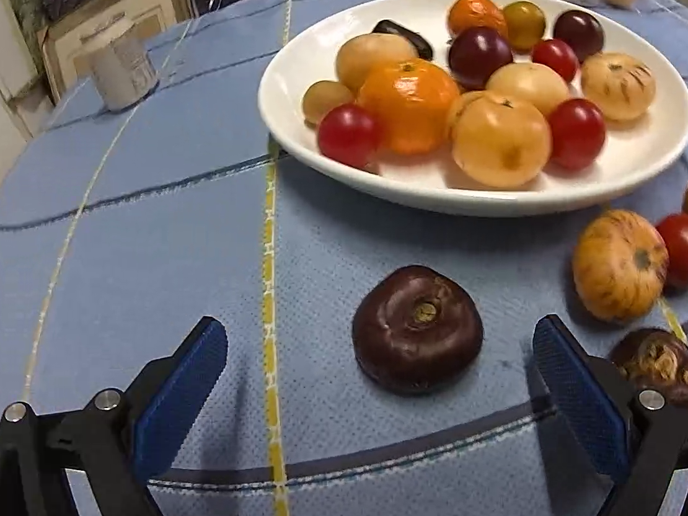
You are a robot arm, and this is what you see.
Which horizontal direction in the frame leads the tomato near (687, 238) to the dark fruit near (418, 325)? Answer: left
The orange near (411, 95) is the destination. Which way should the tomato near (687, 238) be pushed: left or right? Answer: left
Locate the white plate near (635, 154) first; is the dark fruit near (418, 325) on its left or right side in the image? Answer: left
To land on the orange near (411, 95), should the dark fruit near (418, 325) move up or down on screen? Answer: up
Is the dark fruit near (418, 325) more than 20 millimeters wide? Answer: Yes
